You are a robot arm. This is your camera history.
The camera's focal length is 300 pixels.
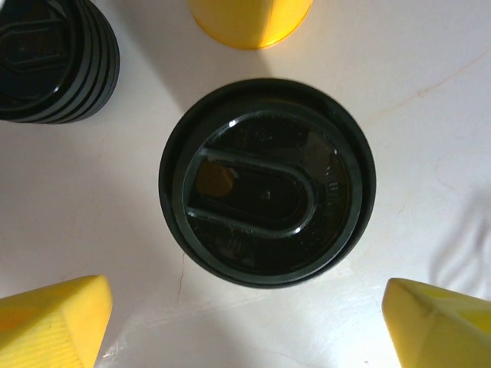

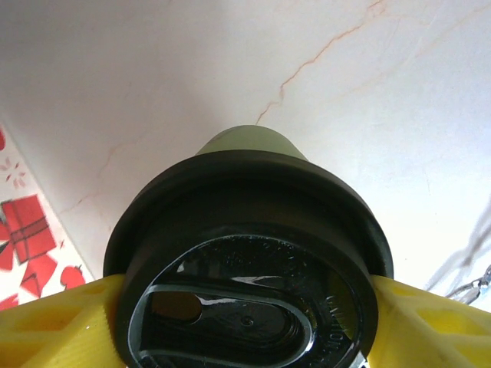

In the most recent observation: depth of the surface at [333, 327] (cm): 8
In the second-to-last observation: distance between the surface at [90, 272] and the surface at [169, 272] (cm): 7
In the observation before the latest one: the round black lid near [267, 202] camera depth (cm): 12
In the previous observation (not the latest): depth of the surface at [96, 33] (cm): 18
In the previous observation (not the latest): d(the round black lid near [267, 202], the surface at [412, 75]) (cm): 17
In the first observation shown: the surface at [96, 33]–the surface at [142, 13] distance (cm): 5
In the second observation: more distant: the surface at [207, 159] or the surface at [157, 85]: surface at [157, 85]
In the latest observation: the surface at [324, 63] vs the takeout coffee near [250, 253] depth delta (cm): 13
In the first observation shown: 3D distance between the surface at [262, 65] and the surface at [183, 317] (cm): 22
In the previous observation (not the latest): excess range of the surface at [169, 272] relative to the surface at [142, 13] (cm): 4
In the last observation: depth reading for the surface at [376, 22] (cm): 19
